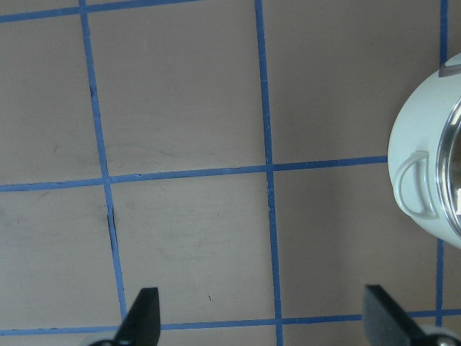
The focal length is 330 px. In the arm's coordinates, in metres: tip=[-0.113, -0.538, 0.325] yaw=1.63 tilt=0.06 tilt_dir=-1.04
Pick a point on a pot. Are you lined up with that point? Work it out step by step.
Pot: pixel (425, 142)
Going straight down, the gripper lands at: (254, 183)
Error right in the picture ~ 0.180 m
Error up in the picture ~ 0.061 m
Picture right, in the arm's axes = (cos(yaw), sin(yaw)) = (cos(1.63), sin(1.63)) = (-0.059, 0.998)
Picture up, in the arm's axes = (-sin(yaw), cos(yaw)) = (-0.998, -0.059)
Move = error right * picture right + error up * picture up = 0.180 * (-0.059, 0.998) + 0.061 * (-0.998, -0.059) = (-0.071, 0.176) m
Target = tip + move = (-0.113, -0.538) + (-0.071, 0.176) = (-0.184, -0.362) m
Distance to move = sqrt((-0.071)**2 + 0.176**2) = 0.190 m
Lined up (within 0.02 m)? 0.190 >= 0.02, so no
